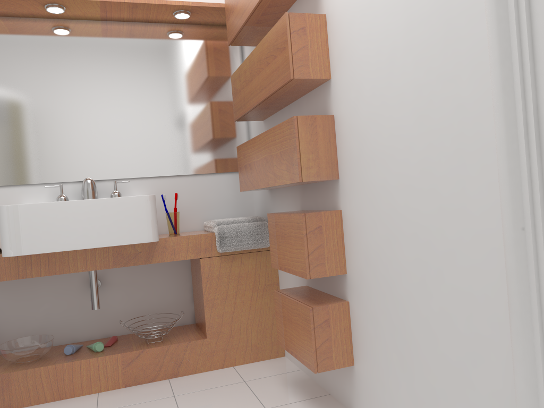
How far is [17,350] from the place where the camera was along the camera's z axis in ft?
7.18

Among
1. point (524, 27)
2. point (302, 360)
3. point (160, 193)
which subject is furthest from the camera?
point (160, 193)

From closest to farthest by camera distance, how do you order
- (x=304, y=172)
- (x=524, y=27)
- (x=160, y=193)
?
(x=524, y=27), (x=304, y=172), (x=160, y=193)

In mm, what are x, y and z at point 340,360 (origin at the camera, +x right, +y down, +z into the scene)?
(257, 592, 1775)

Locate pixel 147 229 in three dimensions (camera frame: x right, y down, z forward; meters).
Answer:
(-0.57, 0.12, 2.16)

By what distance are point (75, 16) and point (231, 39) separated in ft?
2.82

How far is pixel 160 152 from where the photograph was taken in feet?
8.91

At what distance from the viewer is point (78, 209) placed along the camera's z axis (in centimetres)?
207

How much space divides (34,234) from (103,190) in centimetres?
65

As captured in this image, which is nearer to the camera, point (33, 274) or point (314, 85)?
point (314, 85)

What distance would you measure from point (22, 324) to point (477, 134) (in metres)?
2.40

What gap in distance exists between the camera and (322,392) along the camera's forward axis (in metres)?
2.06

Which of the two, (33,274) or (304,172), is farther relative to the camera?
(33,274)

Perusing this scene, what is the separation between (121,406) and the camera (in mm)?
2078

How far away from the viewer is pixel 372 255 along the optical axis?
1.60 m

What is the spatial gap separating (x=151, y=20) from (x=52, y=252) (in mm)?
1397

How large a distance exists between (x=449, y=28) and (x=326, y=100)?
71 centimetres

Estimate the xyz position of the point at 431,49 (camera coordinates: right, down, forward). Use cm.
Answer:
(42, -40, 123)

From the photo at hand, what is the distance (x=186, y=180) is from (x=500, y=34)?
2061mm

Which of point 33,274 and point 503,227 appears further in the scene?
point 33,274

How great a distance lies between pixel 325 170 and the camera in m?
1.77

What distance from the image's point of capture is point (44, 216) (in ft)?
6.65

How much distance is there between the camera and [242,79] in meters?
2.34
